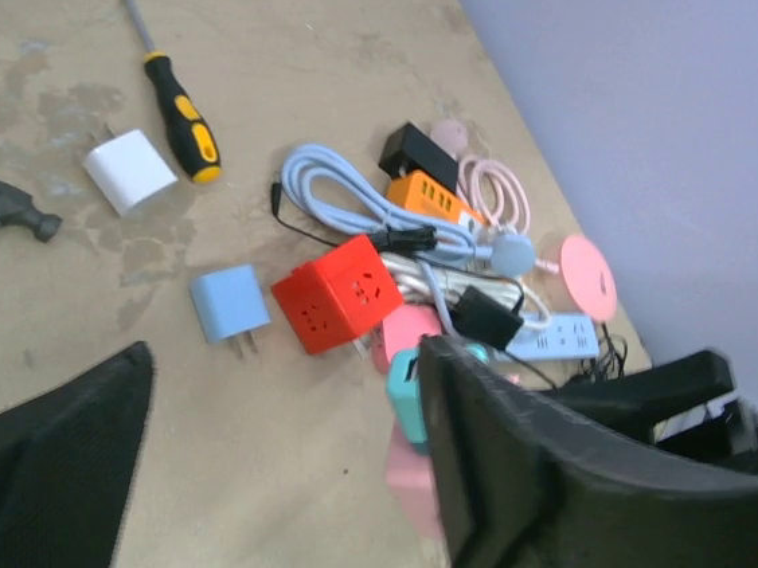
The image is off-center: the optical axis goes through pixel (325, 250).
Q: What translation, in centimetres, carries the fingertip point onto the black plug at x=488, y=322? Express it along the camera axes: x right, y down, z forward.
A: 14.1, 3.5, 32.3
